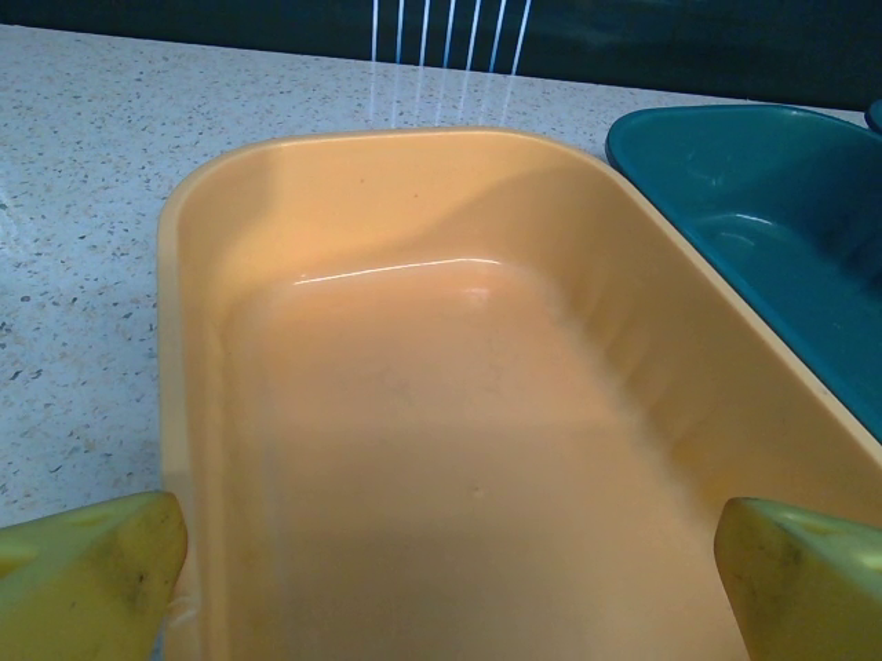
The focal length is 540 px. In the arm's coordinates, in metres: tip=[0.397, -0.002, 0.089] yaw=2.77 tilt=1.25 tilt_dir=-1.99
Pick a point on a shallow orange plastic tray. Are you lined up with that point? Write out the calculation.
Shallow orange plastic tray: pixel (415, 455)
Spot straight below the gripper: (409, 640)
Gap right in the image ~ -0.002 m
Gap up in the image ~ 0.056 m
Image right, in the arm's axes = (cos(yaw), sin(yaw)) = (cos(2.77), sin(2.77)) = (-0.932, 0.363)
Image up, in the arm's axes = (-sin(yaw), cos(yaw)) = (-0.363, -0.932)
Move = gap right * image right + gap up * image up = -0.002 * (-0.932, 0.363) + 0.056 * (-0.363, -0.932) = (-0.018, -0.053) m
Goal = tip + move = (0.397, -0.002) + (-0.018, -0.053) = (0.379, -0.055) m
Distance to move = sqrt((-0.018)**2 + (-0.053)**2) = 0.056 m
Lined up (within 0.02 m)? 0.056 >= 0.02, so no
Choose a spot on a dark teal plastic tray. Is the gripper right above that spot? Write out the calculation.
Dark teal plastic tray: pixel (772, 221)
Spot straight below the gripper: (409, 640)
Gap right in the image ~ 0.193 m
Gap up in the image ~ 0.219 m
Image right, in the arm's axes = (cos(yaw), sin(yaw)) = (cos(2.77), sin(2.77)) = (-0.932, 0.363)
Image up, in the arm's axes = (-sin(yaw), cos(yaw)) = (-0.363, -0.932)
Move = gap right * image right + gap up * image up = 0.193 * (-0.932, 0.363) + 0.219 * (-0.363, -0.932) = (-0.259, -0.134) m
Goal = tip + move = (0.397, -0.002) + (-0.259, -0.134) = (0.138, -0.136) m
Distance to move = sqrt((-0.259)**2 + (-0.134)**2) = 0.292 m
Lined up (within 0.02 m)? 0.292 >= 0.02, so no
